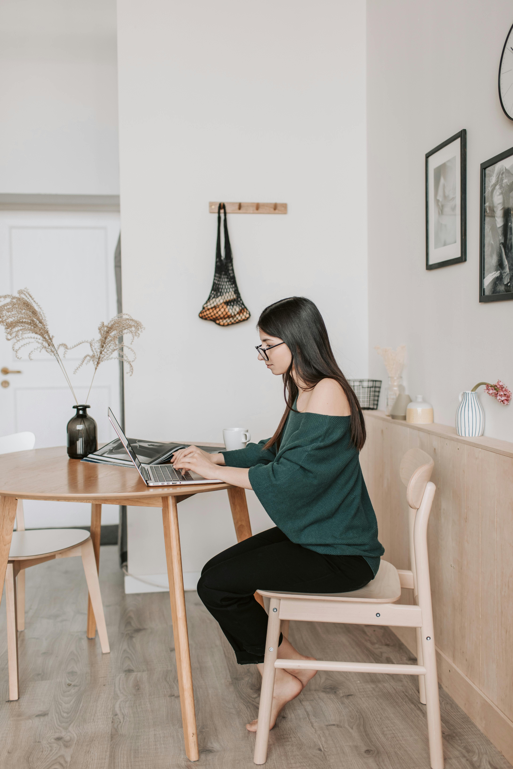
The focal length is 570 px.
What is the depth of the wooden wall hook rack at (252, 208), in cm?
264.1
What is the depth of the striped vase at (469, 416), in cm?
168.3
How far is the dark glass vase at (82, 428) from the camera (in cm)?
199.0
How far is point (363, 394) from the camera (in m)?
2.529
